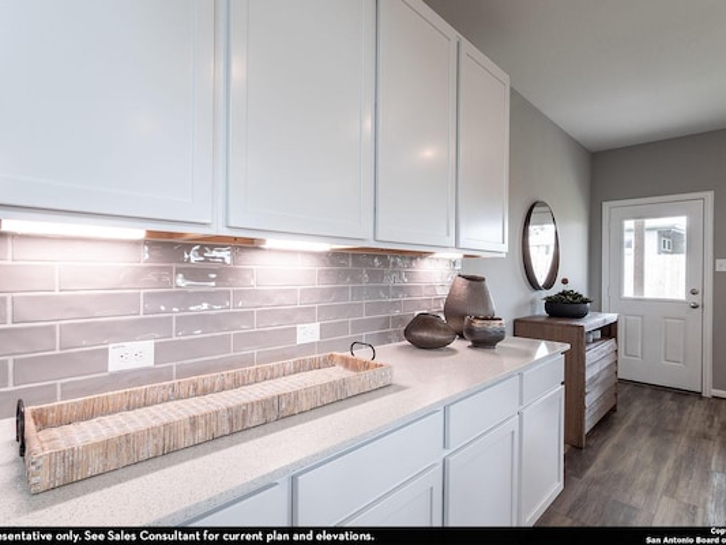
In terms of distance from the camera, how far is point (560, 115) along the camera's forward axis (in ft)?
12.3

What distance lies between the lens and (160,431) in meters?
0.78

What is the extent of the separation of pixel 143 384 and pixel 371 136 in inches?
44.2

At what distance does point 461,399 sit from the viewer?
1360 mm

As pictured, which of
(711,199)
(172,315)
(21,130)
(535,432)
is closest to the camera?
(21,130)

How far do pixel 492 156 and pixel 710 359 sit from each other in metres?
3.70

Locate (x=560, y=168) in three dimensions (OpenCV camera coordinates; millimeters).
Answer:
(1919, -1021, 4047)

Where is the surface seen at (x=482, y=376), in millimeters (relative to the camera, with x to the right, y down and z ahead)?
(434, 382, 1494)

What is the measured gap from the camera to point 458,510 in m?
1.38

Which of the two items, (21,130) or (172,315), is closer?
(21,130)

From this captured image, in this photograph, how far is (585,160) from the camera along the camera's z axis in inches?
186

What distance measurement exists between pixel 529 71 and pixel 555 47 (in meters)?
0.31

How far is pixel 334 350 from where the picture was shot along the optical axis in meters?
1.73

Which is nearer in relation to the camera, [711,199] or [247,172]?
[247,172]

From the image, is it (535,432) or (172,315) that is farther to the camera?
(535,432)

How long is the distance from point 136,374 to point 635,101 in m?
4.12

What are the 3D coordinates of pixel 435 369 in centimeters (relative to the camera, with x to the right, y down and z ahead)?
(27, 38, 156)

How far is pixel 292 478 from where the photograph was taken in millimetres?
839

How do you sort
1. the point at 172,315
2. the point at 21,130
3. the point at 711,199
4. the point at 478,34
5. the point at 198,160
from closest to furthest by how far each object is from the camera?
the point at 21,130 < the point at 198,160 < the point at 172,315 < the point at 478,34 < the point at 711,199

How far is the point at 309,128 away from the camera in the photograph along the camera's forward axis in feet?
4.08

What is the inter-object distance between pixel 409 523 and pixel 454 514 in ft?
0.90

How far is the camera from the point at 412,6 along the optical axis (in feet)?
5.35

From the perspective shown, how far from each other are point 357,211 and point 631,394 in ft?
13.8
